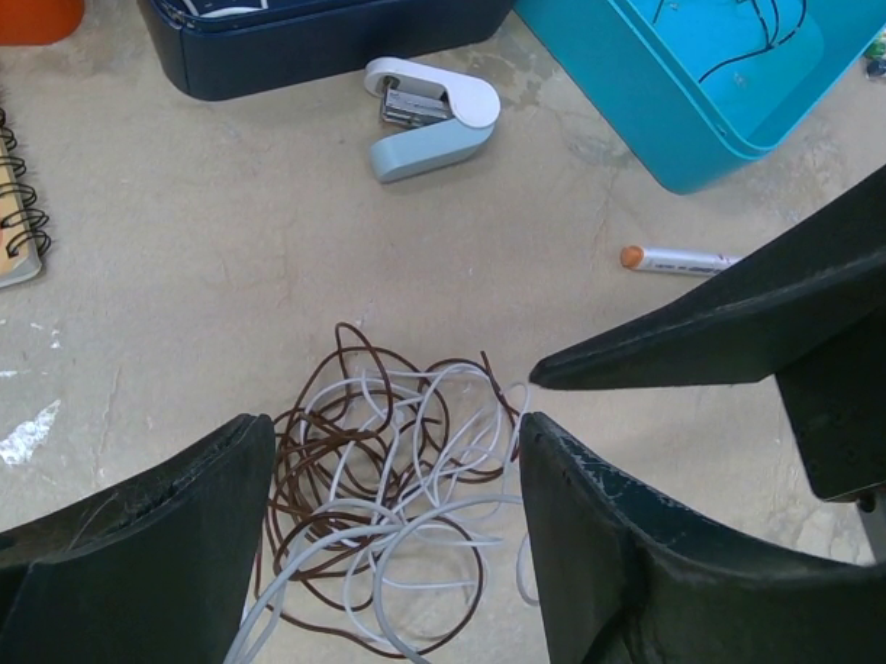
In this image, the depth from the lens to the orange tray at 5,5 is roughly 25 centimeters.
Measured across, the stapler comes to 6 centimeters.
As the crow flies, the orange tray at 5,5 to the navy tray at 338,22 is 13 centimeters.
